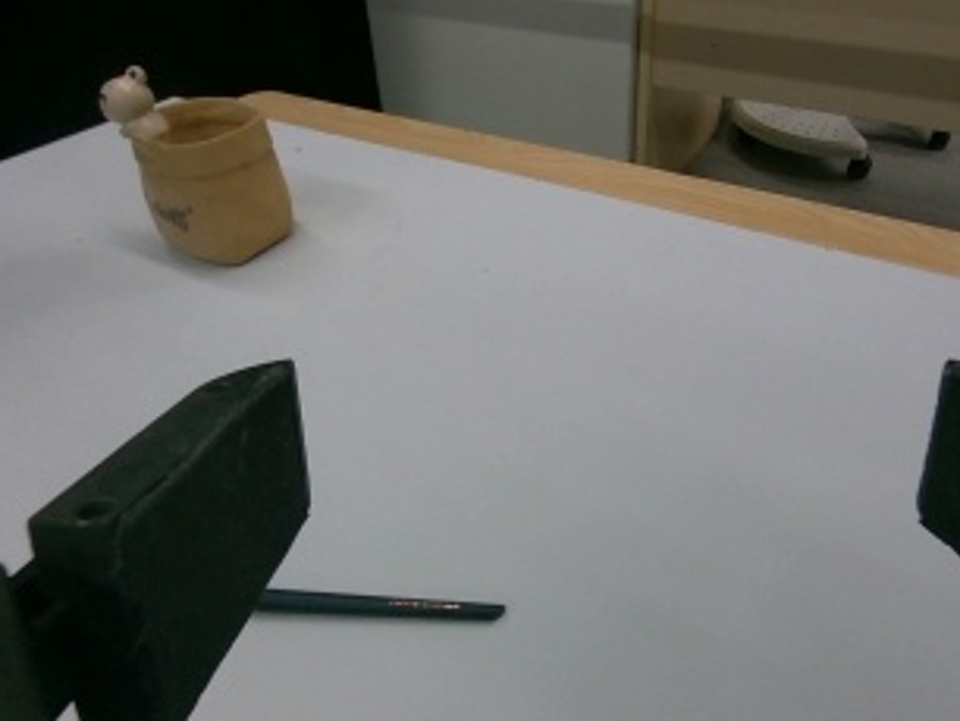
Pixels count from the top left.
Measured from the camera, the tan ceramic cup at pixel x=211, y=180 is 371 mm away.
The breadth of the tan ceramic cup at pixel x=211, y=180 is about 74 mm.
